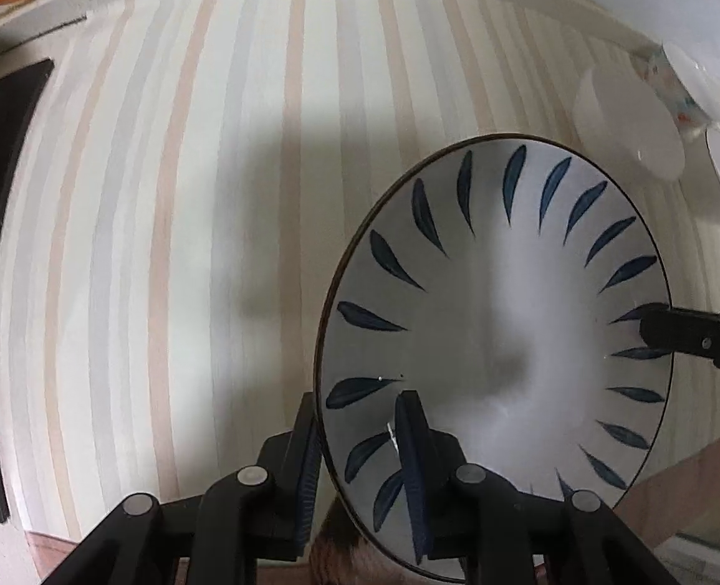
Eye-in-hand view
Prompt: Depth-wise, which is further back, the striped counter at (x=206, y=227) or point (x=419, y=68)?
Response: point (x=419, y=68)

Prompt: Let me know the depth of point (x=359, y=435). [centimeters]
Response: about 11.4 centimeters

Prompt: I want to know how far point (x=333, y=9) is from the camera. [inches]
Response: about 9.5 inches

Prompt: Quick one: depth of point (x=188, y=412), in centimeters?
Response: about 18.4 centimeters

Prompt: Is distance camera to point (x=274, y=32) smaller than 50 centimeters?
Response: yes

